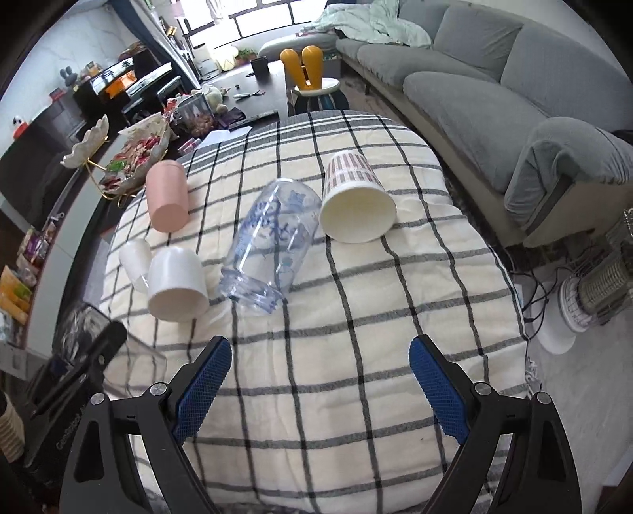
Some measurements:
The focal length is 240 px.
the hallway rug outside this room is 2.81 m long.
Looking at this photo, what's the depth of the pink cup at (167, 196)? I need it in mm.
278
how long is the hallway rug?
2.81 m
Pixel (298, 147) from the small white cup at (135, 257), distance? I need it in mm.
294
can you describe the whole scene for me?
a gripper with black fingers is reaching over a round table covered in a checked cloth, with a few cups and a clear patterned glass on it. behind it there's a grey sofa, a small stool with a yellow back and a window. the left side is cluttered with household items, including a decorative basket.
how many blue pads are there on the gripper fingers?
two
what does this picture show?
a living room seen from a gripper's camera, with assorted drinking cups on a table with a checked cloth and a grey sofa behind.
